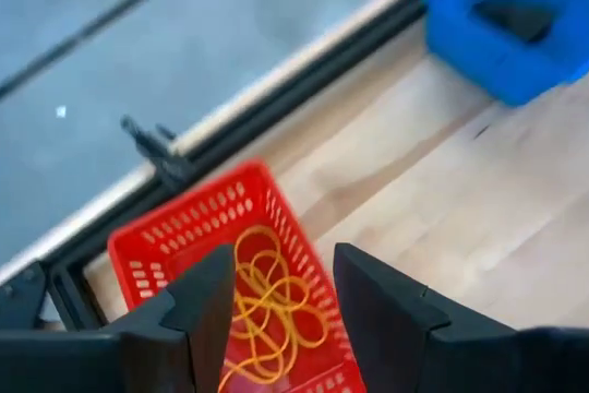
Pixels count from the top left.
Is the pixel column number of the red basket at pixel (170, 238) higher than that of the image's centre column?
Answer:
No
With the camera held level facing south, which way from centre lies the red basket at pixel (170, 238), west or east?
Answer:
East
